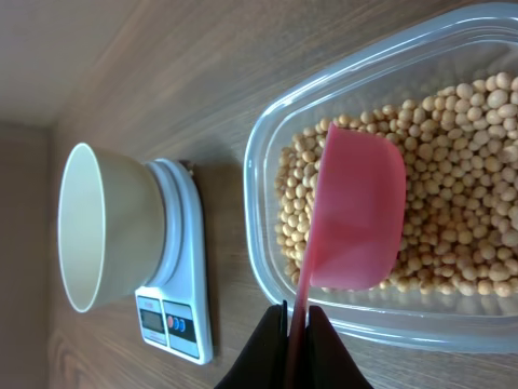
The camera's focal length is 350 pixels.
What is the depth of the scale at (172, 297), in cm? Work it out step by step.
Physical size ~ 21.5 cm
Edge pixels: (162, 159), (176, 355)
Size in pixels = sqrt((176 - 162)**2 + (355 - 159)**2) = 196 px
Depth = focal length * physical size / size in pixels = 350 * 21.5 / 196 = 38.4 cm
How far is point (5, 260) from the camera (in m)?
0.909
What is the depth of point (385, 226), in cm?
13.7
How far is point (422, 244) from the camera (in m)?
0.167
